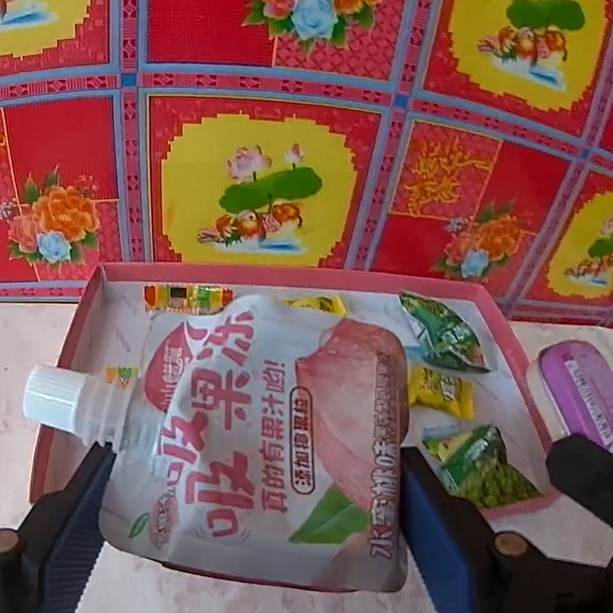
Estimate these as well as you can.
3 centimeters of clearance, enough for the jelly drink pouch seen at 261,468? (yes/no)
Answer: no
Check which of the jelly drink pouch seen at 261,468 and the patterned wall cloth is farther from the camera.
Answer: patterned wall cloth
